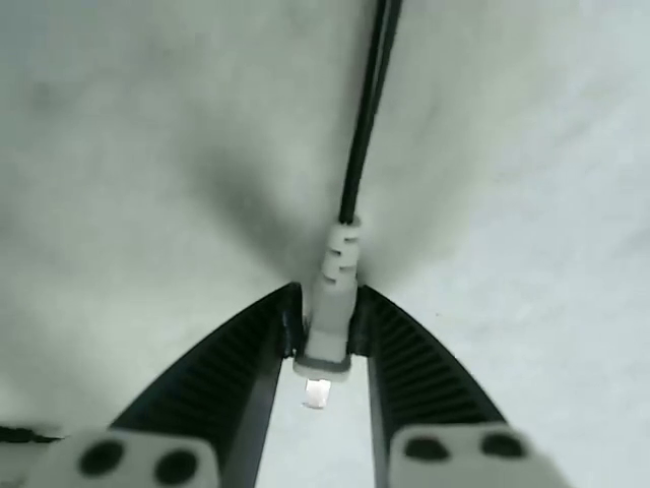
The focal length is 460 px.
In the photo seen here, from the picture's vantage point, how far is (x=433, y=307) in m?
0.126

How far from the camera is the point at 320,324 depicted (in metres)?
0.119

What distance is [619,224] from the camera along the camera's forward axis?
4.14 inches

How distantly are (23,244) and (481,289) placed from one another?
0.421ft

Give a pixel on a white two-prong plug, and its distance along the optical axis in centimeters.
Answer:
(335, 254), 11.5 centimeters

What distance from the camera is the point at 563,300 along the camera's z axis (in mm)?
119

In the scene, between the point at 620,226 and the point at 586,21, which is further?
the point at 620,226

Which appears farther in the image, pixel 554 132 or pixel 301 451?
pixel 301 451

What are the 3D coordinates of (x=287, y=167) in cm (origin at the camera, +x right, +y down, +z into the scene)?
(-0.7, -1.6, 10.8)

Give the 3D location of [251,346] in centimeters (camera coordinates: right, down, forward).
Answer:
(-1.5, 2.5, 10.4)

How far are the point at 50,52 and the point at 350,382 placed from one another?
0.395 feet

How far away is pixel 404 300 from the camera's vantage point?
12.6 cm

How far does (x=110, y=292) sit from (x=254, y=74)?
8.3 centimetres

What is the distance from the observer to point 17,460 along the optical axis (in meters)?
0.188

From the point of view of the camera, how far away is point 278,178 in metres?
0.110

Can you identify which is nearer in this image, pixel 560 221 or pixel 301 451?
pixel 560 221

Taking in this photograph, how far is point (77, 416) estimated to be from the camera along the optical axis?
7.19 inches

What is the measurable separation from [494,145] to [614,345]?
0.232ft
